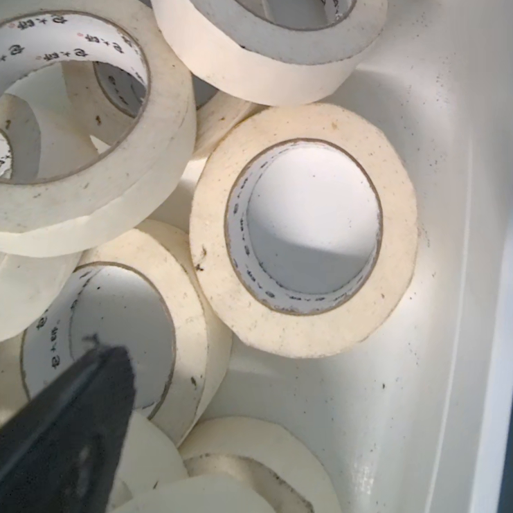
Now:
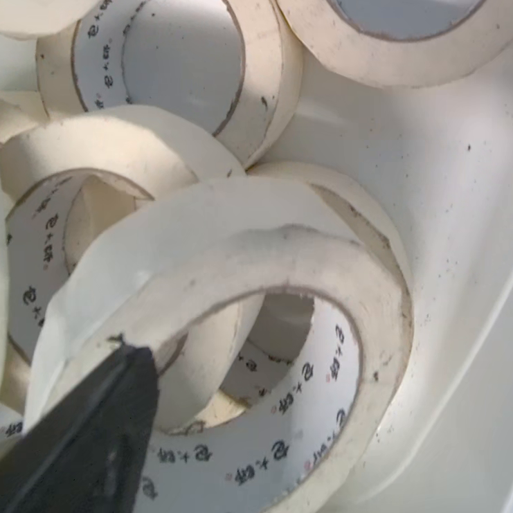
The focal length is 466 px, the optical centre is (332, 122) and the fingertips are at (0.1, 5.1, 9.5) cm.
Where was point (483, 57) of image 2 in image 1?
[374, 323]
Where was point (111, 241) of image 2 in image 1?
out of view
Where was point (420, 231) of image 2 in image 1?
[350, 474]
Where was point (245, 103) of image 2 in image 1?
[177, 384]
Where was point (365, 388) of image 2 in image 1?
out of view
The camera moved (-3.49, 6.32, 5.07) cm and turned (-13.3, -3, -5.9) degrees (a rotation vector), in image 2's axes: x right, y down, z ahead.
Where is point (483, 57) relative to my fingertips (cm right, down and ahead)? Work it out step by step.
Same point in image 1: (374, 323)
Lens distortion: small, but non-square pixels can throw off triangulation
Depth by eye ≈ 18.9 cm
Right of the camera ≈ 6.1 cm
Down from the camera ≈ -2.4 cm
From the fingertips = (right, down, depth) - fingertips = (6.1, -2.4, 18.9) - (0.1, 5.1, 9.5) = (6.0, -7.5, 9.4) cm
Between the fingers? no
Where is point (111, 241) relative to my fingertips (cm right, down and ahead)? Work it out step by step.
Same point in image 1: out of view, so can't triangulate
Depth by eye ≈ 12.6 cm
Right of the camera ≈ -6.0 cm
Down from the camera ≈ 3.0 cm
From the fingertips = (right, down, depth) - fingertips = (-6.0, 3.0, 12.6) - (0.1, 5.1, 9.5) = (-6.1, -2.1, 3.1) cm
Between the fingers? no
